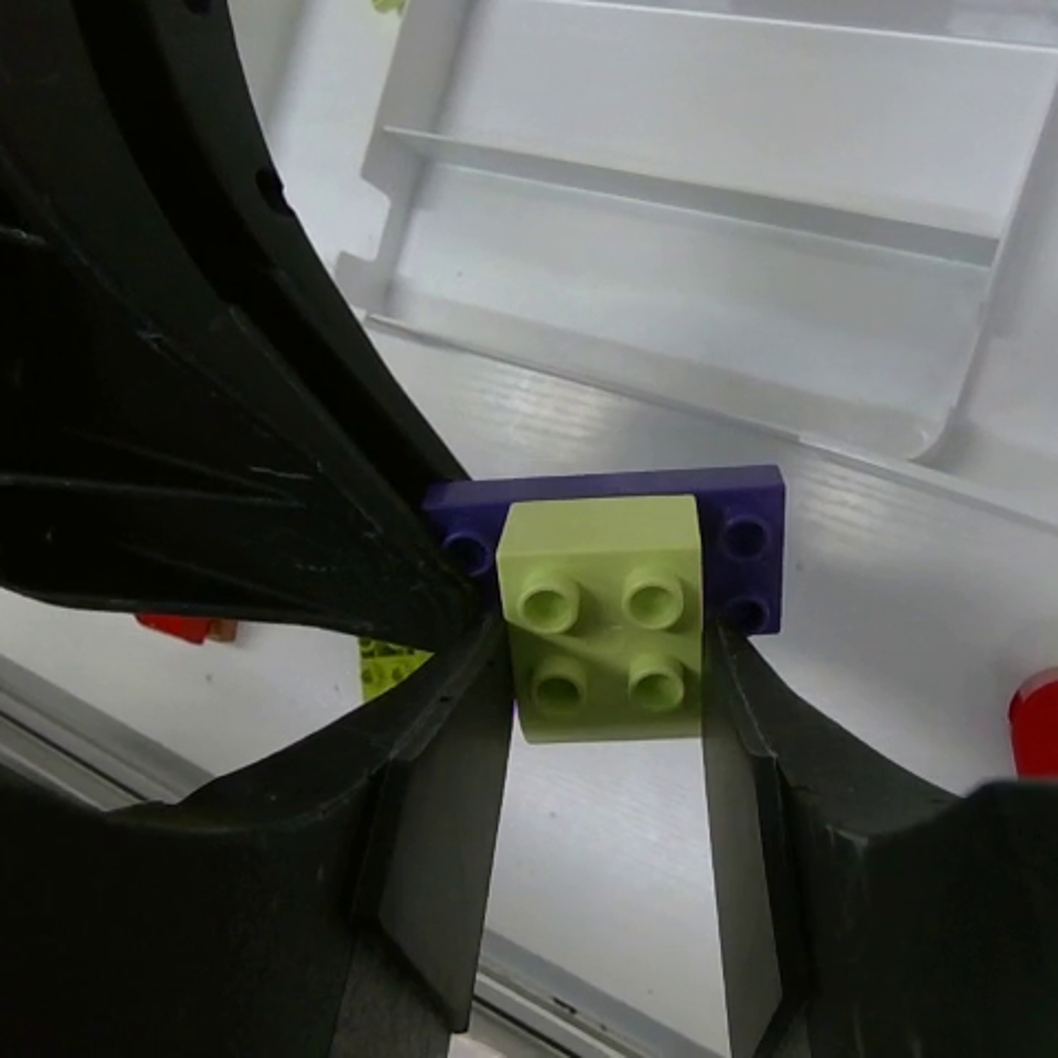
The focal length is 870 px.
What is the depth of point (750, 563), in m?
0.151
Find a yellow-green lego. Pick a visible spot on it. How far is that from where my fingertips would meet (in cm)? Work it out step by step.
Where the fingertips would meet: pixel (606, 634), depth ≈ 14.9 cm
Yellow-green lego: pixel (600, 574), depth ≈ 13.4 cm
Forward = object depth - fingertip depth = 13.4 - 14.9 = -1.5 cm
Right of the fingertips ≈ 0.0 cm
Down from the fingertips ≈ -1.1 cm
Total distance = sqrt(forward^2 + right^2 + down^2) = sqrt((-1.5)^2 + 0.0^2 + (-1.1)^2) = 1.9 cm
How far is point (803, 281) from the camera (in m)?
0.334
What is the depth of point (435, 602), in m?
0.150
